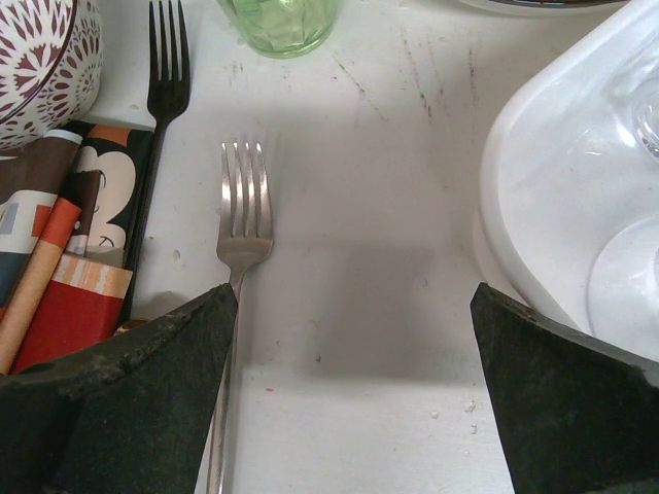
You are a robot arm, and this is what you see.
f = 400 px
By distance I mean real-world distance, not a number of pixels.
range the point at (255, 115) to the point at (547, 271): 0.158 metres
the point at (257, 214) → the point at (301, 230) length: 0.022 metres
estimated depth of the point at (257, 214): 0.193 metres
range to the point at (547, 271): 0.173 metres
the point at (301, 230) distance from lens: 0.191 metres
